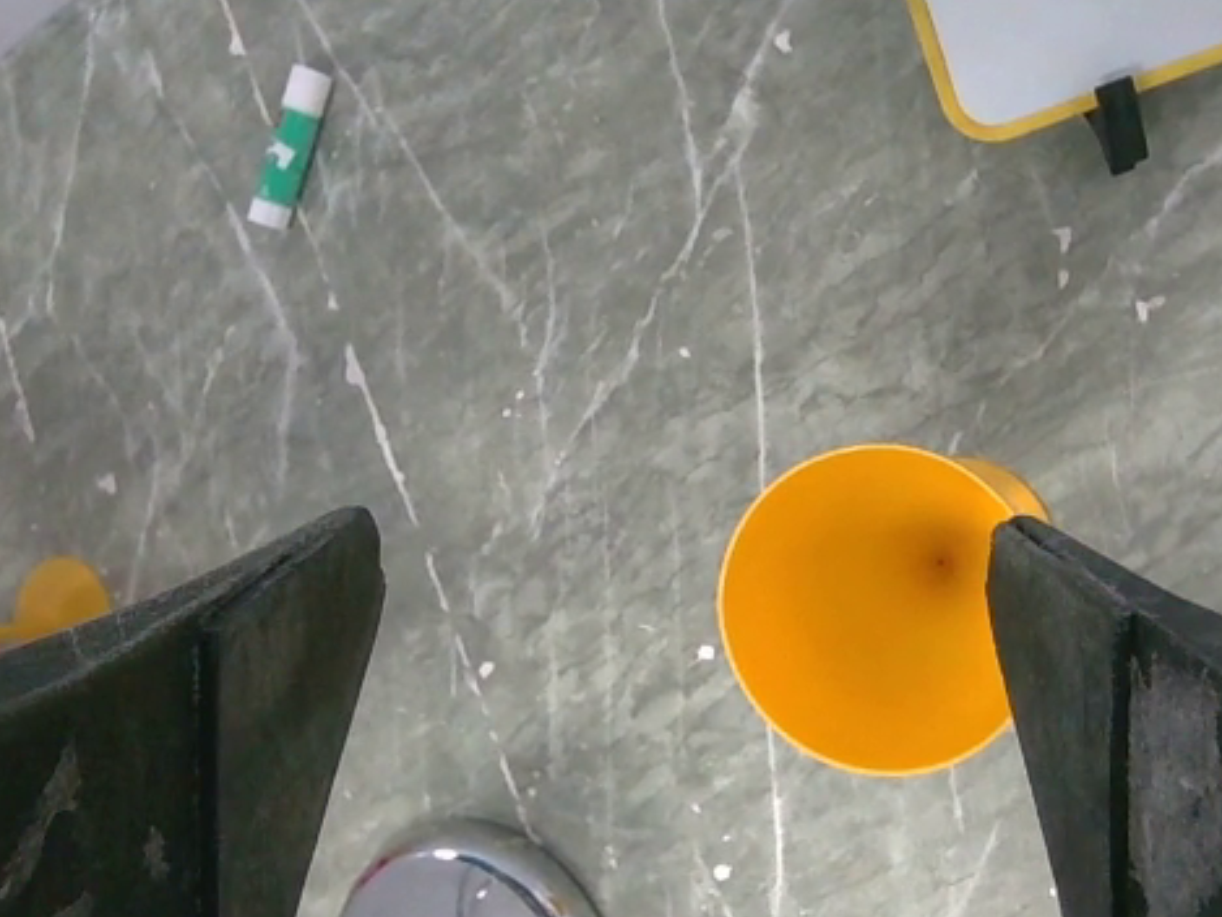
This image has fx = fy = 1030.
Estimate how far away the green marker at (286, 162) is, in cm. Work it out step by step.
Physical size ~ 8.1 cm
Edges: (268, 224), (315, 69)
Size in pixels = sqrt((315 - 268)**2 + (224 - 69)**2) = 162 px
Depth = focal length * physical size / size in pixels = 1030 * 8.1 / 162 = 51.5 cm
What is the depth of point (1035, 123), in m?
0.377
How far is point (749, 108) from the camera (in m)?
0.446
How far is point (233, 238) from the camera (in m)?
0.541
